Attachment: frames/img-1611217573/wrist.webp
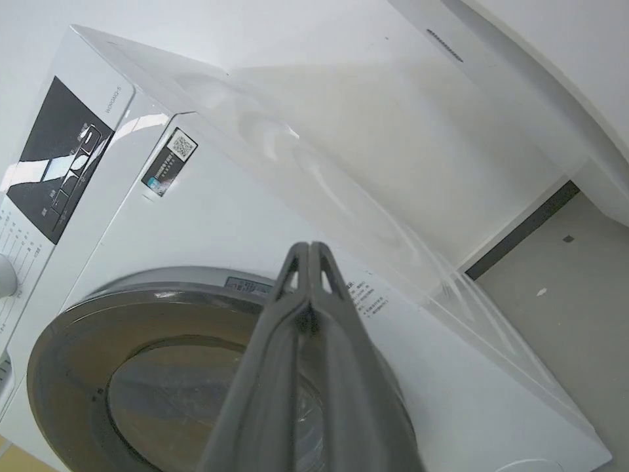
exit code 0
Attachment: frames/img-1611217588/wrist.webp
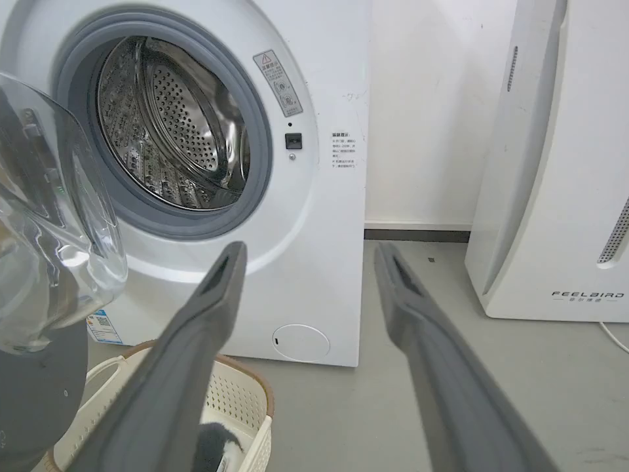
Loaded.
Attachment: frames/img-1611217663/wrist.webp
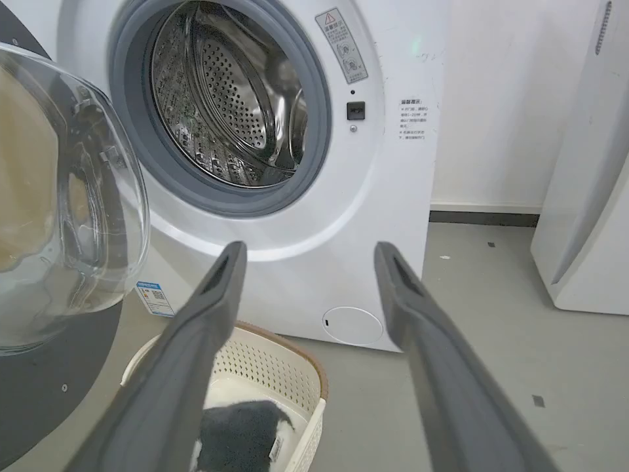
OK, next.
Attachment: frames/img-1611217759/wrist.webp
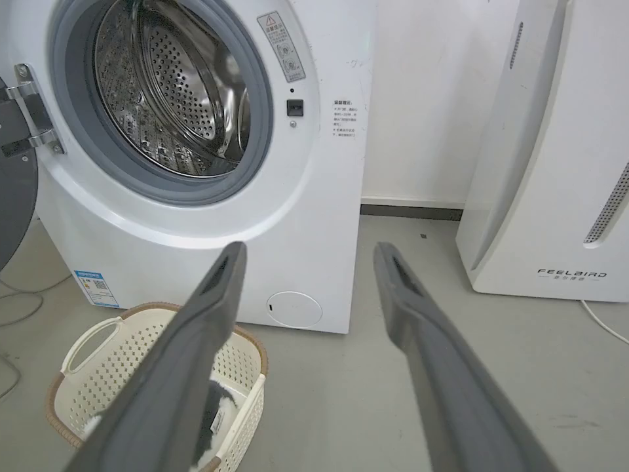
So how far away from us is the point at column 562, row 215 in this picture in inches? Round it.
24 inches
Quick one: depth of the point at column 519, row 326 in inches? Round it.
28 inches
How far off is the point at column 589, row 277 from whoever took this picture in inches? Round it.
28 inches
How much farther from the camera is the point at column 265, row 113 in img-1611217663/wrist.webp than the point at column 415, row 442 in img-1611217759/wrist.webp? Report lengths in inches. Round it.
11 inches
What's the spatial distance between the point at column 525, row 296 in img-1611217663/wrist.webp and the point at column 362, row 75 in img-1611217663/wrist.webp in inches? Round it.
26 inches
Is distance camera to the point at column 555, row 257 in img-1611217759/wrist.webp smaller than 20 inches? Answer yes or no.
no
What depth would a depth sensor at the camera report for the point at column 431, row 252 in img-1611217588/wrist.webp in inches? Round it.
40 inches
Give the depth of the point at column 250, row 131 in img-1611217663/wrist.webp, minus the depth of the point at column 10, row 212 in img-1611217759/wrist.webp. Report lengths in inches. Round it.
15 inches
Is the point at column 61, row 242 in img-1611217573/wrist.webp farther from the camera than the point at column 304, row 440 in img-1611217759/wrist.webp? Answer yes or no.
no
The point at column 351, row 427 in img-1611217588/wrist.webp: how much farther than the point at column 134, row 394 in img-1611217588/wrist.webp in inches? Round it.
20 inches
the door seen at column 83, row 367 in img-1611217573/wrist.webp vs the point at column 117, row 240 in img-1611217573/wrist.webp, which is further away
the door seen at column 83, row 367 in img-1611217573/wrist.webp
